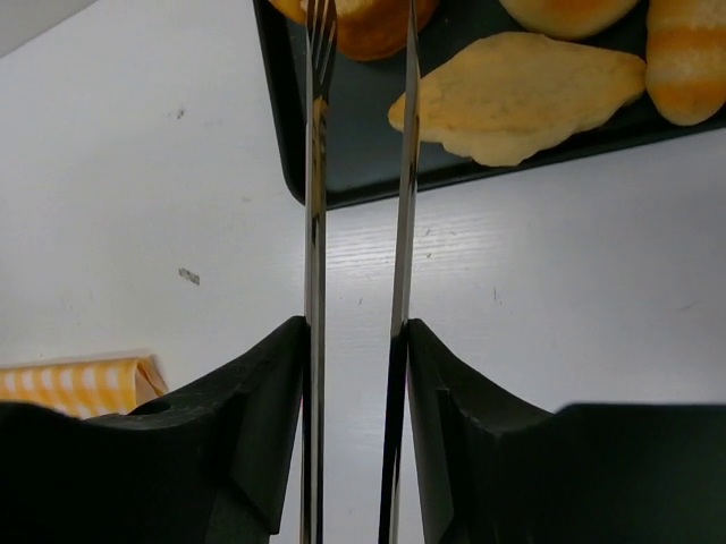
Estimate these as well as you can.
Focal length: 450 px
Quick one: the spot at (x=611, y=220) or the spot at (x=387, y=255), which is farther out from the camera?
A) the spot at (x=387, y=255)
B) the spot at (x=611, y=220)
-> A) the spot at (x=387, y=255)
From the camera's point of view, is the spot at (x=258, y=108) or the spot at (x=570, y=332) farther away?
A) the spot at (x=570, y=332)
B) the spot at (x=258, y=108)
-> B) the spot at (x=258, y=108)
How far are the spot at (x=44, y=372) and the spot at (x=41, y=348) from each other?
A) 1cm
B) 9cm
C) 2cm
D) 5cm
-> D) 5cm
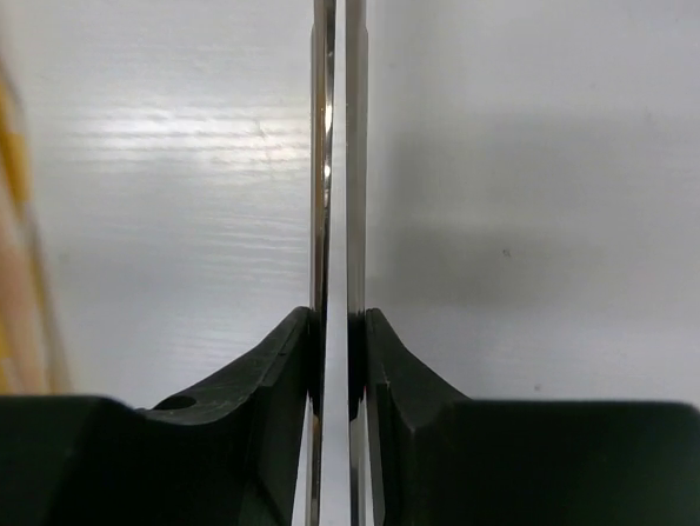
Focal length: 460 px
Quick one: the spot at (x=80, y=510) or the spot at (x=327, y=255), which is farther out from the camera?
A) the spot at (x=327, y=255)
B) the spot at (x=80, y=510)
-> A) the spot at (x=327, y=255)
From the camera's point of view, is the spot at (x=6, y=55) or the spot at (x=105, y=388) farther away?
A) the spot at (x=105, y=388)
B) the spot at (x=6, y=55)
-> A) the spot at (x=105, y=388)
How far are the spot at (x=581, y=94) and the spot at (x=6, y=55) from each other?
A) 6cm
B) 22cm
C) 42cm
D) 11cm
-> B) 22cm
